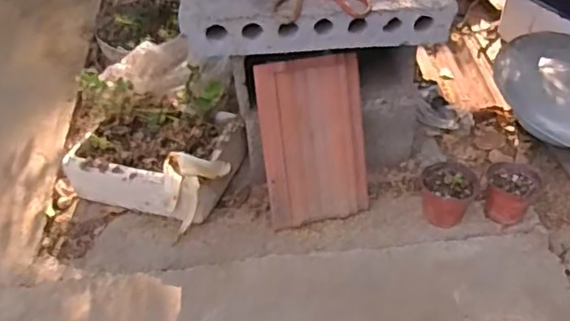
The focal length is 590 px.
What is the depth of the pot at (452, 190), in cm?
123.2
